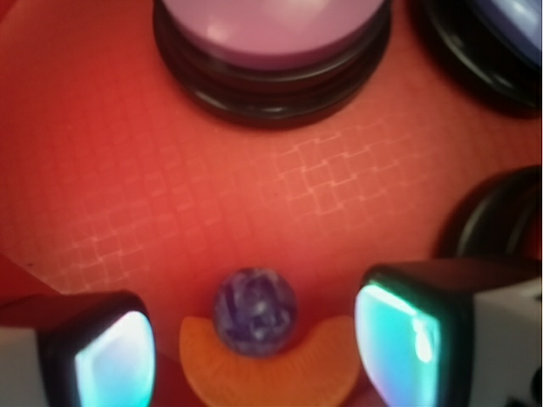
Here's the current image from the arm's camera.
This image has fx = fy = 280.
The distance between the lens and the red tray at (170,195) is 10.1 centimetres.
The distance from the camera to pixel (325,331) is 8.9 centimetres.
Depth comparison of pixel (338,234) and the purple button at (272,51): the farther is pixel (338,234).
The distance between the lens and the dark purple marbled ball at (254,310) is 7.6 centimetres.
